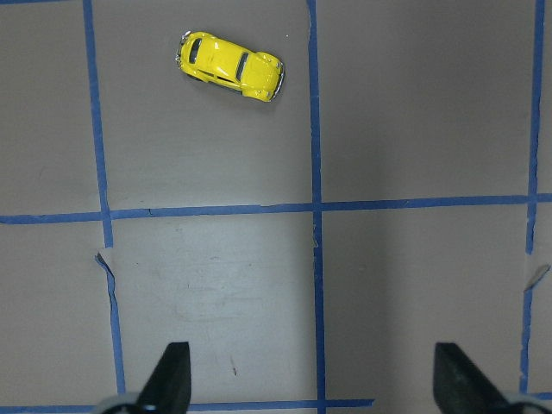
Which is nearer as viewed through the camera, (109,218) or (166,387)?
(166,387)

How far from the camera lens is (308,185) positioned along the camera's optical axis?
45.3cm

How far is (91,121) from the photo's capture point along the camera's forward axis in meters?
0.448

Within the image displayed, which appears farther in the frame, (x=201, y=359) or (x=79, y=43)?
(x=201, y=359)

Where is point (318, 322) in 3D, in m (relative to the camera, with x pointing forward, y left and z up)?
(0.473, -0.046, -0.137)

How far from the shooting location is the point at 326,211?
0.457 m

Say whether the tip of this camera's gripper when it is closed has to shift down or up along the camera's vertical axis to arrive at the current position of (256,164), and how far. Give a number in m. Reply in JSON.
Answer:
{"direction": "up", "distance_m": 0.106}

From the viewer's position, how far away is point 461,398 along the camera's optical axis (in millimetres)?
123

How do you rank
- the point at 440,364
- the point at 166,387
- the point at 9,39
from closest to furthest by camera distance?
the point at 166,387, the point at 440,364, the point at 9,39

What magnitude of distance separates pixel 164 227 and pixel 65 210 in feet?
0.378

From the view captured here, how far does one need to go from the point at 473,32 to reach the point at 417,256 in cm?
25.3

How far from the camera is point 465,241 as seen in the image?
1.505 ft

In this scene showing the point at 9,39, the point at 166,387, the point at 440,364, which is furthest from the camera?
the point at 9,39

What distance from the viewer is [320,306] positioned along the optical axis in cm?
47.1

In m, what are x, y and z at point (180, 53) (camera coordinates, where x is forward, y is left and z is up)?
(0.427, 0.106, 0.164)

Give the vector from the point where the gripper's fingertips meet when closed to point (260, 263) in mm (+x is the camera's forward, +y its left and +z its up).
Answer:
(305, 34, -8)

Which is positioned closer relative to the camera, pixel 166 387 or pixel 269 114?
pixel 166 387

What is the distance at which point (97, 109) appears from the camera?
44.6 cm

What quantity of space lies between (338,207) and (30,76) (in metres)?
0.374

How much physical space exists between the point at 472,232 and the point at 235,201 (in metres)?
0.274

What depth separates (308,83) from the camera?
0.440 metres

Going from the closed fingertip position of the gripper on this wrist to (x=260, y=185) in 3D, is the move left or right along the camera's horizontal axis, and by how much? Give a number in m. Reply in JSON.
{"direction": "left", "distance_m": 0.033}

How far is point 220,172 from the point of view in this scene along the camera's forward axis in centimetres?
45.3

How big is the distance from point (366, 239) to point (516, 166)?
18.6 cm

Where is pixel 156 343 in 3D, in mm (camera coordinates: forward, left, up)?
(479, 148, -165)

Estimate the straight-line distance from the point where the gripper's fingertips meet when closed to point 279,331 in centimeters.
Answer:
32.8

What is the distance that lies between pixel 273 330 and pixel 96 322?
0.698 ft
